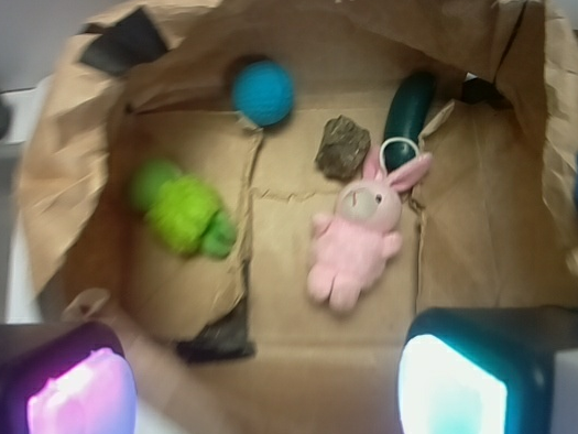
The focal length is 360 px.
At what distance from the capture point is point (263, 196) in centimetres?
24.3

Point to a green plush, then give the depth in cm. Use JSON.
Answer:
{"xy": [183, 213], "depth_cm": 21.0}

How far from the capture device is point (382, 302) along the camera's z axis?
0.230m

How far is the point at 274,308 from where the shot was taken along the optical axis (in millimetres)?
230

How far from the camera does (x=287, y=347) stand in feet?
0.741

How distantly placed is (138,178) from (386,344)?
0.605 ft

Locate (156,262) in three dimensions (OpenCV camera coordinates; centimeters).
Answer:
(-8.7, 3.0, 23.3)

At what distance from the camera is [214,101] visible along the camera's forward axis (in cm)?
25.2

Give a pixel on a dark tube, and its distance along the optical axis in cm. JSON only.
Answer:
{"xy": [406, 109], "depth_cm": 23.7}

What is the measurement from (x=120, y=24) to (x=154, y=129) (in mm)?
105

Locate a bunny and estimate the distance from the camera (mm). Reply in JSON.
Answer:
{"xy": [353, 239], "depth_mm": 208}

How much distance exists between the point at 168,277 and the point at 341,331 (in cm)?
11.5

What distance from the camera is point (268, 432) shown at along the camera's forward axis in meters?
0.216

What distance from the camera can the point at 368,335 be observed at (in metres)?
0.227

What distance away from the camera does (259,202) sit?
0.243m

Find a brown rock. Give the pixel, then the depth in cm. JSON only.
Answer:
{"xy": [342, 149], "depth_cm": 22.8}

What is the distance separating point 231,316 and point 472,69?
200mm

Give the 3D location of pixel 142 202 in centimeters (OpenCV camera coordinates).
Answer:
(-8.9, -0.9, 21.6)

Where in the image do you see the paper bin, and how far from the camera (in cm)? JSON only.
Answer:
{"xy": [62, 166], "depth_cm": 14.5}
